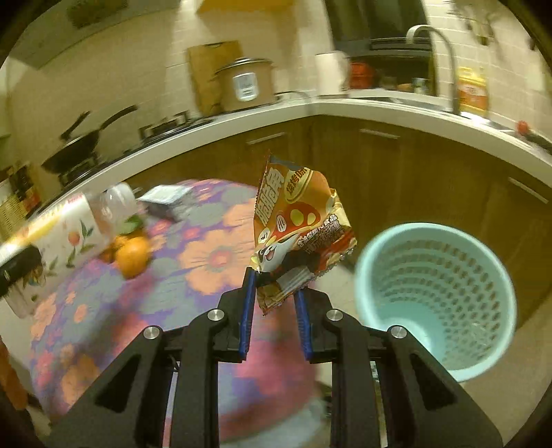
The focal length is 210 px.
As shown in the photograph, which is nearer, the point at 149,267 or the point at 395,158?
the point at 149,267

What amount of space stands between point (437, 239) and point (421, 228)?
0.044 meters

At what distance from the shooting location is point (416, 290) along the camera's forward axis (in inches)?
14.24

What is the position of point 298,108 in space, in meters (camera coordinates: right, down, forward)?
(0.082, -0.408, 0.671)

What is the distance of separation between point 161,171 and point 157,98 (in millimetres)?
654

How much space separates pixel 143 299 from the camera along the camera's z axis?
0.209 meters

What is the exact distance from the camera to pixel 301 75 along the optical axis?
106.6cm

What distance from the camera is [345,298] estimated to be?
3.147 feet

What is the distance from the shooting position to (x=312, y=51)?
961 millimetres

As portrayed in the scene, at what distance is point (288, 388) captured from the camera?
0.430 ft

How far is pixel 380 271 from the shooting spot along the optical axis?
0.306 m

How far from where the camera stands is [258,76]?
736mm

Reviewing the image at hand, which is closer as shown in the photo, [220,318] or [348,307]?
[220,318]

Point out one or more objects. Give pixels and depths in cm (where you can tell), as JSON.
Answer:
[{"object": "light blue perforated trash basket", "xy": [438, 296], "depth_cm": 32.6}, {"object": "flowered cloth", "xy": [207, 248], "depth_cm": 26.7}, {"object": "bottle", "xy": [69, 231]}, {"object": "packet", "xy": [166, 200], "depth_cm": 32.9}, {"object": "kitchen counter", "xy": [311, 107], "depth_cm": 69.2}, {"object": "orange snack wrapper", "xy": [297, 221], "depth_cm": 9.6}]

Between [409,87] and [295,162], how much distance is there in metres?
0.814

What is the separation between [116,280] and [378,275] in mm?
408

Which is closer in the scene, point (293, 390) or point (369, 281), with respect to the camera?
point (293, 390)

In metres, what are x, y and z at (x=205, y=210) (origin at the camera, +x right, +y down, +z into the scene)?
(-0.120, -0.023, 0.349)
